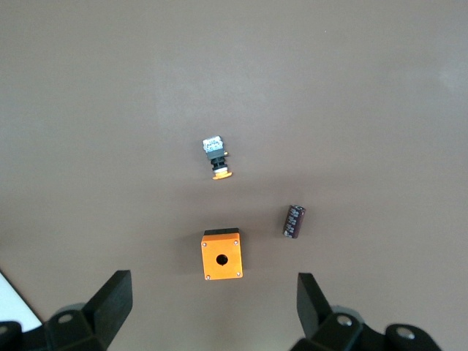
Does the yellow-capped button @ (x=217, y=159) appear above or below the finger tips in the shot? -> The yellow-capped button @ (x=217, y=159) appears above the finger tips in the shot.
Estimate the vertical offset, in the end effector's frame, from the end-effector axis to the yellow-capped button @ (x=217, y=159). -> You'd move 1.9 inches up.
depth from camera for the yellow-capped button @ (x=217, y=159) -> Close to 21.1 inches.
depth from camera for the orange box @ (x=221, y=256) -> Close to 21.6 inches.
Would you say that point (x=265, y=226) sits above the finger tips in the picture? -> Yes.
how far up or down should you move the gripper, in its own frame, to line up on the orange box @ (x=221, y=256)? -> The gripper should go 5.4 inches down.
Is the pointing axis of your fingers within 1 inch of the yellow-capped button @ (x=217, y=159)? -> No
